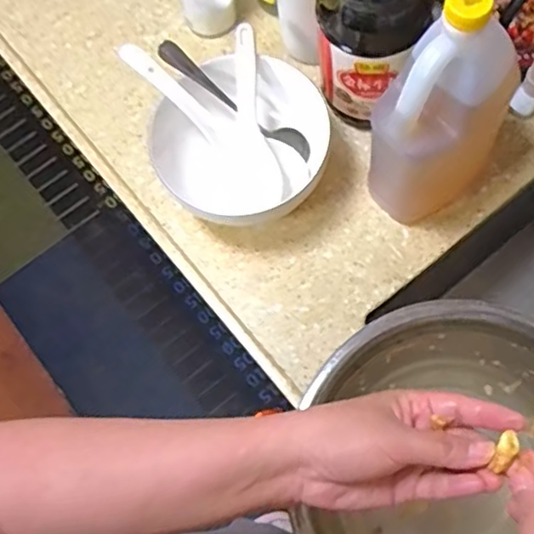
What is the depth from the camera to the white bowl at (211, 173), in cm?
65.6
